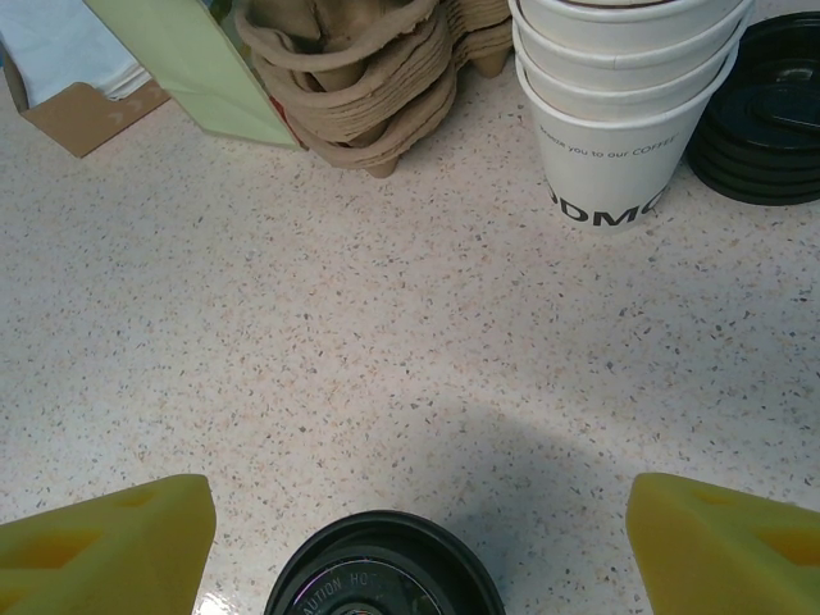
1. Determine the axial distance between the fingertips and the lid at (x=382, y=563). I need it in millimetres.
approximately 44 mm
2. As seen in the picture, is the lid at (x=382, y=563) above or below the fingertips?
below
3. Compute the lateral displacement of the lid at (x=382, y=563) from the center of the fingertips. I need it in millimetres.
11 mm to the left
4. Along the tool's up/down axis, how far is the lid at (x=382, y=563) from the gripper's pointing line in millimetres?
76 mm down
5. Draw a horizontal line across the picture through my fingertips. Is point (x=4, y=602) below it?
yes
